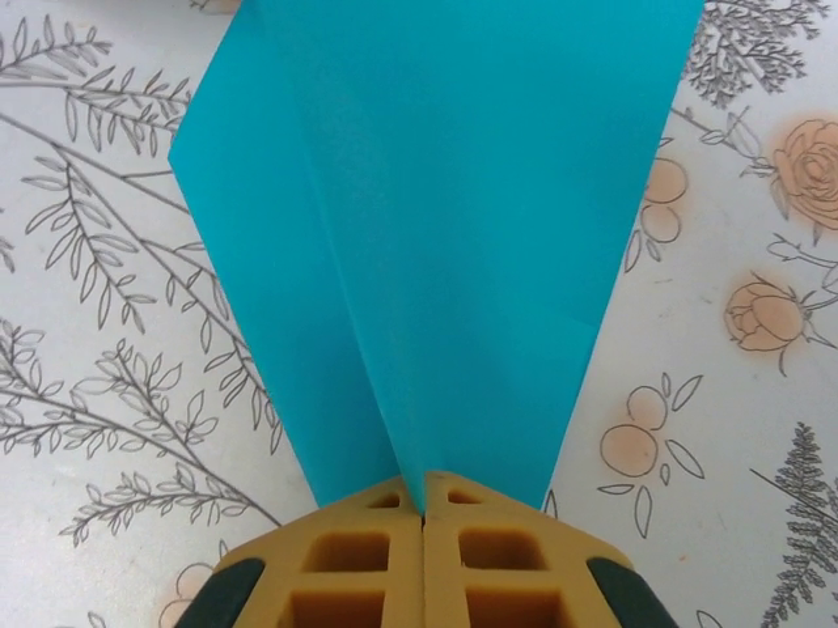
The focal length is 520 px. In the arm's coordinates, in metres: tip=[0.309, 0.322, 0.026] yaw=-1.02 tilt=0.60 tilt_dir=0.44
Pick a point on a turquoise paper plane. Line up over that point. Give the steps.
Turquoise paper plane: at (455, 175)
Spot straight below the gripper: (418, 488)
Offset right in the image ≈ 0.008 m
Offset up in the image ≈ 0.067 m
Image right, in the arm's axes = (cos(yaw), sin(yaw)) = (cos(-1.02), sin(-1.02)) = (0.523, -0.852)
Image up, in the arm's axes = (-sin(yaw), cos(yaw)) = (0.852, 0.523)
Move = offset right × image right + offset up × image up = 0.008 × (0.523, -0.852) + 0.067 × (0.852, 0.523) = (0.061, 0.028) m
New position = tip + move = (0.309, 0.322) + (0.061, 0.028) = (0.370, 0.350) m
Distance to move = √(0.061² + 0.028²) = 0.067 m
Lined up already (within 0.02 m)? 0.067 ≥ 0.02, so no
